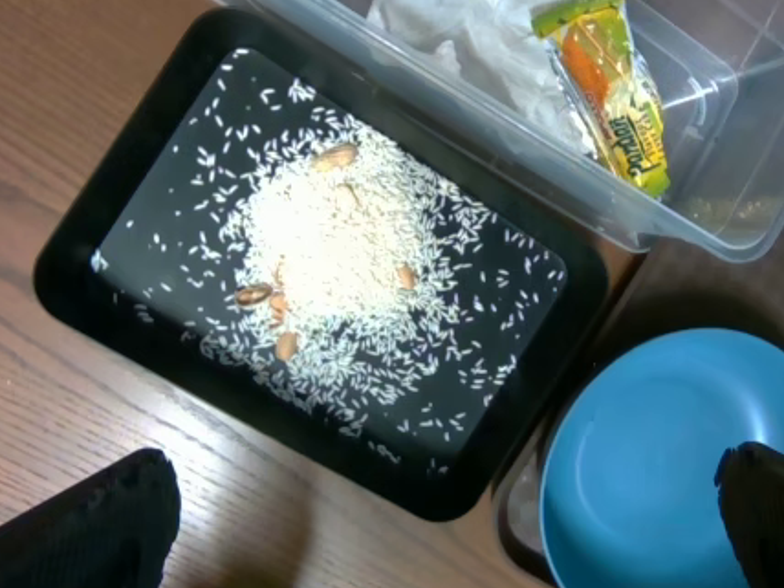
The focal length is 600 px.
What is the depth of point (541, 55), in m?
0.329
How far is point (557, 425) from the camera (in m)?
0.374
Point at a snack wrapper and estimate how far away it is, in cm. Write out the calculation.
Location: (583, 30)
Endpoints: (579, 111), (653, 84)
Apparent size = √((653 - 579)² + (111 - 84)²) = 79 px
Physical size ≈ 4.7 cm
Depth = focal length × physical size / apparent size = 600 × 4.7 / 79 = 35.7 cm
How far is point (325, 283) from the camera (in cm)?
35.7
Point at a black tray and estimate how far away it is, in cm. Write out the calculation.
Location: (96, 303)
Endpoints: (116, 140), (551, 386)
Apparent size = √((551 - 116)² + (386 - 140)²) = 500 px
Physical size ≈ 29.4 cm
Depth = focal length × physical size / apparent size = 600 × 29.4 / 500 = 35.3 cm
